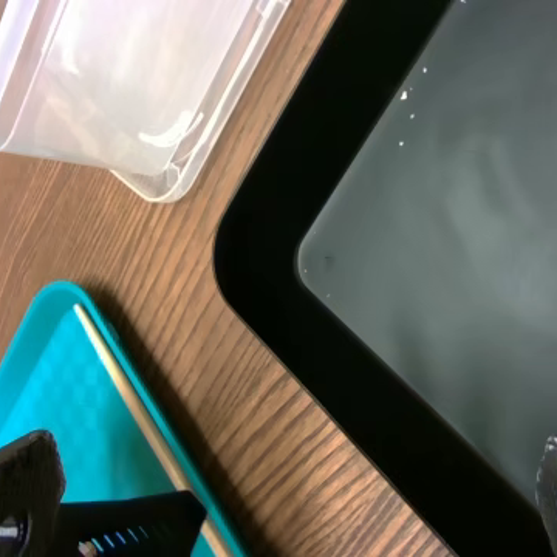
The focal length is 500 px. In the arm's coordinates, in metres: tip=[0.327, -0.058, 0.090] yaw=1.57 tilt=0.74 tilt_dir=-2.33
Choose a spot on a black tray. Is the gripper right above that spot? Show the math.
Black tray: at (454, 489)
Spot straight below the gripper: (454, 388)
Offset right in the image ≈ 0.006 m
Offset up in the image ≈ -0.029 m
Image right, in the arm's axes = (cos(yaw), sin(yaw)) = (cos(1.57), sin(1.57)) = (0.001, 1.000)
Image up, in the arm's axes = (-sin(yaw), cos(yaw)) = (-1.000, 0.001)
Move = offset right * image right + offset up * image up = 0.006 * (0.001, 1.000) + (-0.029) * (-1.000, 0.001) = (0.029, 0.006) m
Goal = tip + move = (0.327, -0.058) + (0.029, 0.006) = (0.356, -0.052) m
Distance to move = sqrt(0.029^2 + 0.006^2) = 0.030 m
Lined up (within 0.02 m)? 0.030 >= 0.02, so no
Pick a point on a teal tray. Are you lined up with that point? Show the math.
Teal tray: at (51, 393)
Spot straight below the gripper: (454, 388)
Offset right in the image ≈ -0.260 m
Offset up in the image ≈ -0.030 m
Image right, in the arm's axes = (cos(yaw), sin(yaw)) = (cos(1.57), sin(1.57)) = (0.001, 1.000)
Image up, in the arm's axes = (-sin(yaw), cos(yaw)) = (-1.000, 0.001)
Move = offset right * image right + offset up * image up = -0.260 * (0.001, 1.000) + (-0.030) * (-1.000, 0.001) = (0.030, -0.260) m
Goal = tip + move = (0.327, -0.058) + (0.030, -0.260) = (0.357, -0.318) m
Distance to move = sqrt(0.030^2 + (-0.260)^2) = 0.262 m
Lined up (within 0.02 m)? 0.262 >= 0.02, so no
